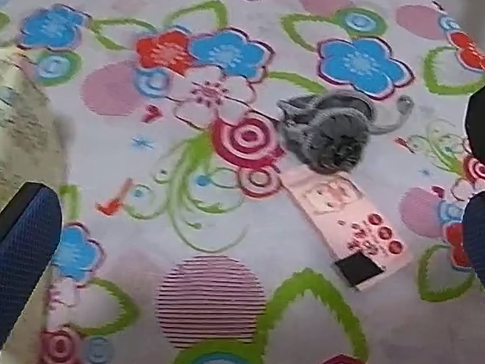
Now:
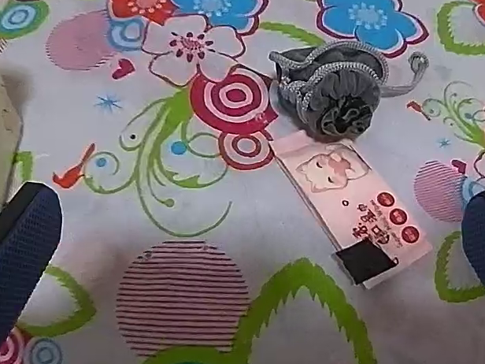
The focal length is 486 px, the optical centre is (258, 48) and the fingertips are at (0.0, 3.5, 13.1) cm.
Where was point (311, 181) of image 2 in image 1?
[313, 206]
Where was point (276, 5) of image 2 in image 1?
[282, 56]
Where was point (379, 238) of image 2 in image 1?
[369, 250]
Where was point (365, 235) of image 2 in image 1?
[358, 248]
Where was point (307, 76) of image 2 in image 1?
[309, 119]
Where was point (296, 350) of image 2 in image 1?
[303, 340]
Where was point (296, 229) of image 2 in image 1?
[302, 245]
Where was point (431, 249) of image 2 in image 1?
[413, 259]
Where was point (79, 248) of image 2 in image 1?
[123, 264]
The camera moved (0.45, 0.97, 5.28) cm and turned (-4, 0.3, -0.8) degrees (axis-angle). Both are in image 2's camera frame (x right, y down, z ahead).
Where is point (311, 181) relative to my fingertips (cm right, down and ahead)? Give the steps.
In image 1: (313, 206)
Lens distortion: too large to triangulate
Depth by eye ~ 22.6 cm
Right of the camera ~ 2.6 cm
Down from the camera ~ 6.4 cm
Offset = (right, down, depth) - fingertips = (2.6, 6.4, 22.6) - (0.0, 3.5, 13.1) = (2.6, 2.9, 9.5) cm
Between the fingers? no
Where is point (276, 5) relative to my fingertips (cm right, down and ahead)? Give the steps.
In image 1: (282, 56)
Lens distortion: small
Without the rotation = (282, 56) rotated by (4, -0.3, 0.8) degrees = (280, 22)
Shift in y = 22 - 5 = 17 px
Pixels from centre = 22 - 48 = -26 px
Depth = (focal length * move down - pixels from centre * move ahead) / shift = (486 * 0.97 - (-26) * 5.28) / 17 = (471.42 - (-137.28)) / 17 = 608.7 / 17 = 35.8 cm
Right of the camera = (x - centre x) * depth / focal length = (276 - 258) * 35.8 / 486 = 1.3 cm
Down from the camera = (y - centre y) * depth / focal length = (5 - 48) * 35.8 / 486 = -3.2 cm
Offset = (right, down, depth) - fingertips = (1.3, -3.2, 35.8) - (0.0, 3.5, 13.1) = (1.3, -6.7, 22.7) cm
Between the fingers? no
